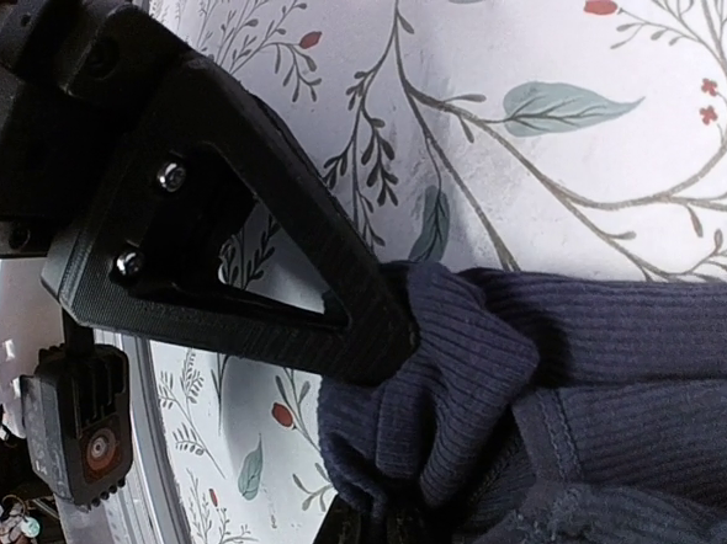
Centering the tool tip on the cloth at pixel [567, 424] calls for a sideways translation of four centimetres right.
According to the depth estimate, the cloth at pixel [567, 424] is seven centimetres from the camera.
